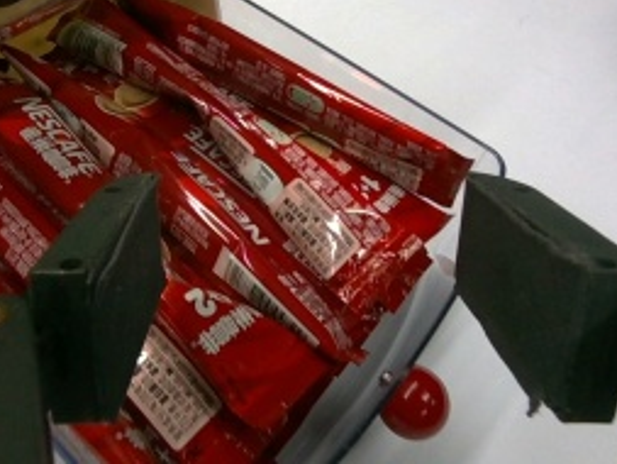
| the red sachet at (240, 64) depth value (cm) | 17.3 |
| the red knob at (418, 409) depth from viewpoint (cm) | 12.4 |
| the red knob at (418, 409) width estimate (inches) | 0.5 |
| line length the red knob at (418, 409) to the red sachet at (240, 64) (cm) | 11.2 |
